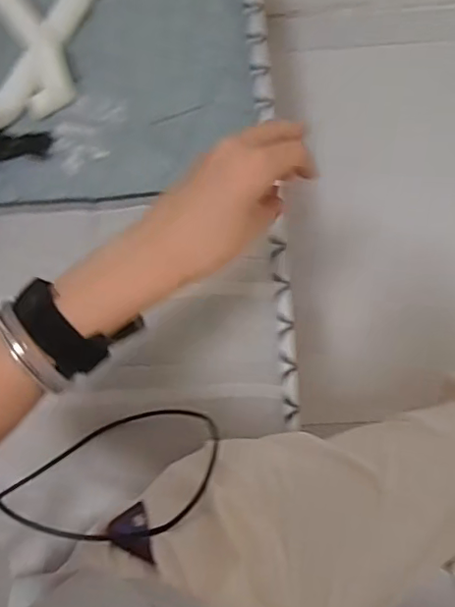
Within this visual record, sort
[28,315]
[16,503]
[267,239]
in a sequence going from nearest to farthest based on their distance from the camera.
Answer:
[28,315] < [16,503] < [267,239]

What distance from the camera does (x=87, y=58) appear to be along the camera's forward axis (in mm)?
732

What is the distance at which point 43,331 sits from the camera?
11.92 inches

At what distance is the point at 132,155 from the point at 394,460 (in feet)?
1.51

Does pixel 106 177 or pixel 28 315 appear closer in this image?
pixel 28 315

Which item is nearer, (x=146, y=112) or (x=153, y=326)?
(x=153, y=326)

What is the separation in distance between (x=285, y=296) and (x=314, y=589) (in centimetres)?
30.8

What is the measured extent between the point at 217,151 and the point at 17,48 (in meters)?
0.53

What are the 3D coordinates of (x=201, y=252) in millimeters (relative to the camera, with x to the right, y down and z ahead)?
(-15, -29, 333)

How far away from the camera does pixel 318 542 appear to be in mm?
486

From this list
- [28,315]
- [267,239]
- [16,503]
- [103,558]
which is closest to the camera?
[28,315]

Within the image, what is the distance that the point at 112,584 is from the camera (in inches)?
14.09

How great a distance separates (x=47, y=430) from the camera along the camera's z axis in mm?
590

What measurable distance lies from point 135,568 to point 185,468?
129mm

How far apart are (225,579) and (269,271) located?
0.35 meters

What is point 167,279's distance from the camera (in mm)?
329

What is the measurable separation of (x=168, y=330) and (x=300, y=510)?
248 millimetres

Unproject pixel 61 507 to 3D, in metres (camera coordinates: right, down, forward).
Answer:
(-0.178, 0.219, 0.592)

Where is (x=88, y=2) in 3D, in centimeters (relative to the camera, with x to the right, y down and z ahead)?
(-17.9, -38.5, 75.0)

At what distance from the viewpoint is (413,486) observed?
1.675 ft

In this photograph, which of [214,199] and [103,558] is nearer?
[214,199]

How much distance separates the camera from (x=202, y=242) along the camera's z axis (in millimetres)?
331

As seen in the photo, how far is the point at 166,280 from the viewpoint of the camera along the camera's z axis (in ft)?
1.08
